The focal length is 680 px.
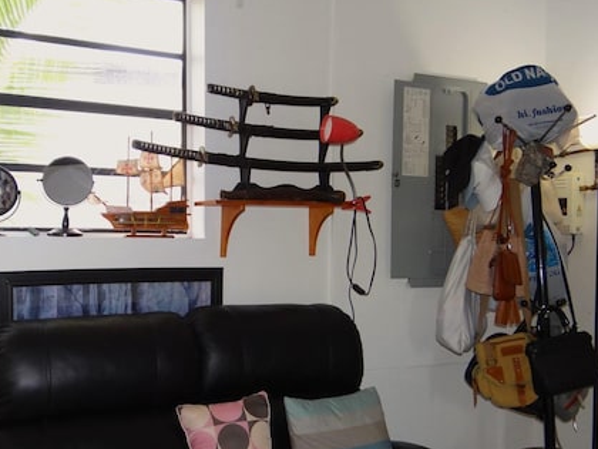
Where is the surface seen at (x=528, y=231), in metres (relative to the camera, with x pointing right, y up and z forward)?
(1.08, -0.04, 3.30)

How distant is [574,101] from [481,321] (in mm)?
1281

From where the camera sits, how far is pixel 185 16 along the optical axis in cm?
314

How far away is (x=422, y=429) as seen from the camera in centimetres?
341

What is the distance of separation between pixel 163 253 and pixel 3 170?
2.32 feet

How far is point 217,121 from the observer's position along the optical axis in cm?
285

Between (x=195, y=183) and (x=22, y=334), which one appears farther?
(x=195, y=183)

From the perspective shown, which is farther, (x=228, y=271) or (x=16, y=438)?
(x=228, y=271)

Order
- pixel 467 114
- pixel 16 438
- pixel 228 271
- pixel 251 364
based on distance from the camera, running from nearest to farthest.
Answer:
pixel 16 438 → pixel 251 364 → pixel 228 271 → pixel 467 114

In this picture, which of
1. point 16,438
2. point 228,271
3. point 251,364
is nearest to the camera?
point 16,438

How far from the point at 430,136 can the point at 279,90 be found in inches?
32.2

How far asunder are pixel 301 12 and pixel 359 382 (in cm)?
169

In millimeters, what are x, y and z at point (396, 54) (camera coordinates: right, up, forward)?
(469, 821, 3412)

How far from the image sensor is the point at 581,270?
3.53m

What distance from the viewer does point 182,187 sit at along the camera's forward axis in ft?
10.1

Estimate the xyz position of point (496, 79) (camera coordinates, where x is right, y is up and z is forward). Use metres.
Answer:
(1.04, 0.76, 3.74)

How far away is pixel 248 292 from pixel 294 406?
2.28ft

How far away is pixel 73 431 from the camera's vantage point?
217cm

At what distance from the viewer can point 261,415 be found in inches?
95.3

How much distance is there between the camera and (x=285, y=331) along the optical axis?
8.64ft

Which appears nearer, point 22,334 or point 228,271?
point 22,334

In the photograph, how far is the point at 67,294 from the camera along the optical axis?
103 inches

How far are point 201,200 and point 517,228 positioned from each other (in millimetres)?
1447
